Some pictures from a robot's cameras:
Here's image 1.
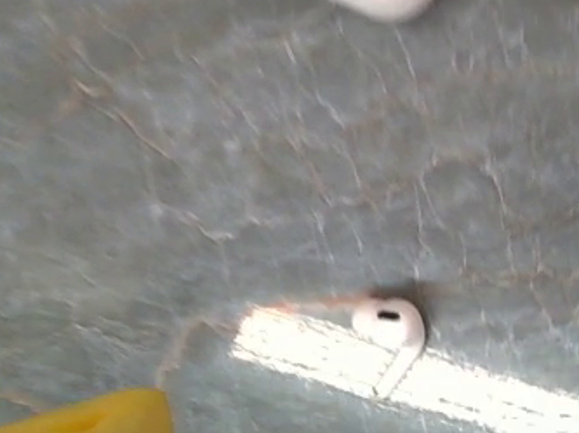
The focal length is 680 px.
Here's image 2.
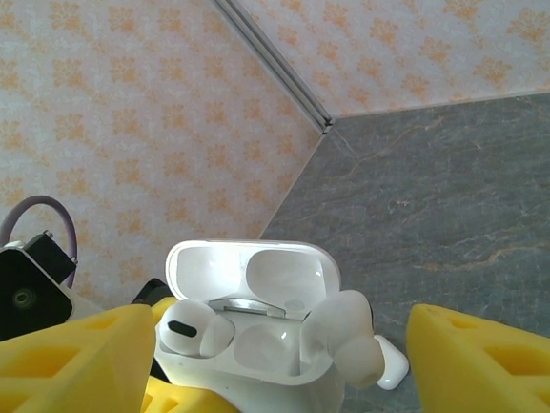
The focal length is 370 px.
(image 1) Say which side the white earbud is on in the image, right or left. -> right
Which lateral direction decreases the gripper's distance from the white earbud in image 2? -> left
